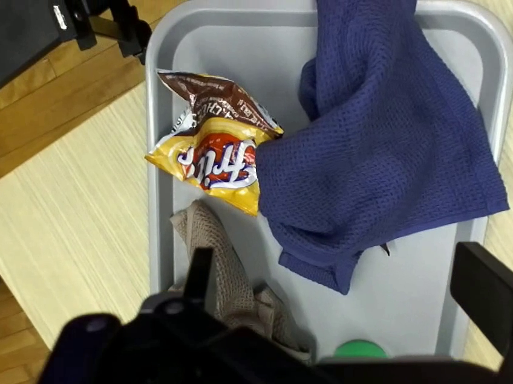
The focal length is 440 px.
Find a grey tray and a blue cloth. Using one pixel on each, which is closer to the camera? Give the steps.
Grey tray: pixel (411, 302), depth ≈ 41.5 cm
Blue cloth: pixel (375, 157), depth ≈ 33.6 cm
Comparison: 33.6 < 41.5
Closer to the camera: blue cloth
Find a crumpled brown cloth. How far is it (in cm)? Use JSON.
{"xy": [226, 266], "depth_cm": 39.0}
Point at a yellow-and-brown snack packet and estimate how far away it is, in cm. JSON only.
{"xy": [223, 160], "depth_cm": 39.8}
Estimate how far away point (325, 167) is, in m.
0.321
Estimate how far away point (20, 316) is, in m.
1.481
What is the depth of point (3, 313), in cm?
149.4
